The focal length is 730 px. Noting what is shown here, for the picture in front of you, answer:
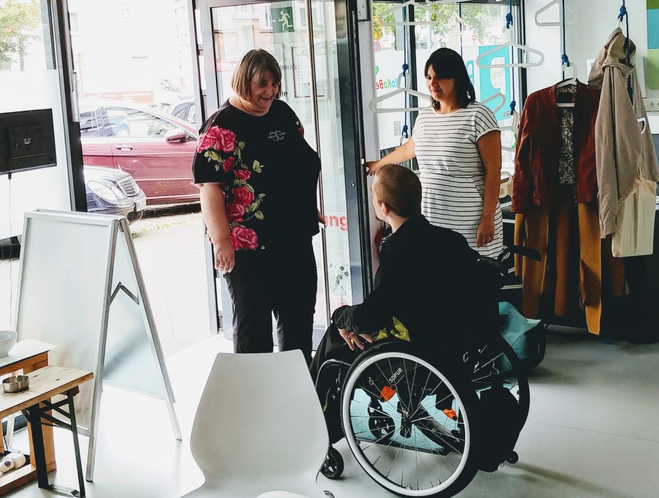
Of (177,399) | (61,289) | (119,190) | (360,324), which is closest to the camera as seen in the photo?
(360,324)

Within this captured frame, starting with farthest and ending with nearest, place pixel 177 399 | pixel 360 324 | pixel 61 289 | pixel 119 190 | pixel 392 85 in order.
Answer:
1. pixel 119 190
2. pixel 392 85
3. pixel 177 399
4. pixel 61 289
5. pixel 360 324

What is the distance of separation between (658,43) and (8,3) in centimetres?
379

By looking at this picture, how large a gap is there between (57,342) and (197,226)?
5.55 metres

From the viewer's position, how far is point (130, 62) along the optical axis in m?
8.33

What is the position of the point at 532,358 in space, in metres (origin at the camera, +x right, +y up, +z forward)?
(0.87, -0.47, 3.13)

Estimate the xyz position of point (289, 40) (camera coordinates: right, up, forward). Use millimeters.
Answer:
(-191, 1000, 3504)

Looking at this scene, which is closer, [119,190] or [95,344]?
[95,344]

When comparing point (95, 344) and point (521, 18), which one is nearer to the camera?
point (95, 344)

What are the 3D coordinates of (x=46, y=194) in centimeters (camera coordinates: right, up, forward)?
(-115, 22, 297)

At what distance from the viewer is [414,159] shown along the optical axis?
4875 millimetres

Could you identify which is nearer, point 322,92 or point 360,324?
point 360,324

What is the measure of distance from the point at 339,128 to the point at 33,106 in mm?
1336

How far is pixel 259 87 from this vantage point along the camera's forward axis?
254 centimetres

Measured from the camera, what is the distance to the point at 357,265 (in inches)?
138

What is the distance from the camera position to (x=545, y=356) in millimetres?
3406

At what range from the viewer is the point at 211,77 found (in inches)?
143

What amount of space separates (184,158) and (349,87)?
16.1 ft

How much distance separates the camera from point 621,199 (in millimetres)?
3223

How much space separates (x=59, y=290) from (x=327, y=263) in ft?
4.39

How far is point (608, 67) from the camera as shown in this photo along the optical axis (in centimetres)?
319

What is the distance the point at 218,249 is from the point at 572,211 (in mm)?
1745

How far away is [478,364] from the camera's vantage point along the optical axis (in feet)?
8.04
